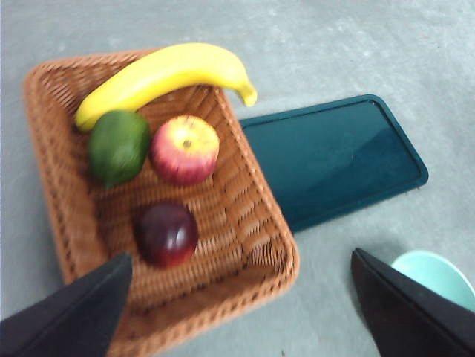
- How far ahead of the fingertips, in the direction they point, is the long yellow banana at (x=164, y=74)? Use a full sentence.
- The long yellow banana at (x=164, y=74) lies ahead of the gripper tips, along the gripper axis, by 269mm.
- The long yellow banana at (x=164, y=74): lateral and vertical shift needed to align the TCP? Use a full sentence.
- The in-plane displacement between the gripper axis and the long yellow banana at (x=164, y=74) amounts to 84mm to the left and 49mm up.
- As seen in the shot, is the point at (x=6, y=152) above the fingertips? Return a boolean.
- True.
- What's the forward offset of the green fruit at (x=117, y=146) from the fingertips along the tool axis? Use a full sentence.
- The green fruit at (x=117, y=146) lies ahead of the gripper tips, along the gripper axis, by 211mm.
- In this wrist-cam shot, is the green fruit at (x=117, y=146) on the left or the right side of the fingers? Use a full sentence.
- Horizontally, the green fruit at (x=117, y=146) is offset from the gripper to the left.
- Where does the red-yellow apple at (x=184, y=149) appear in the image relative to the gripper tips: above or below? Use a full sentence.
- The red-yellow apple at (x=184, y=149) appears above the gripper tips in the image.
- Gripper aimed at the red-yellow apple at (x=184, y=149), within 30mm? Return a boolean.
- False
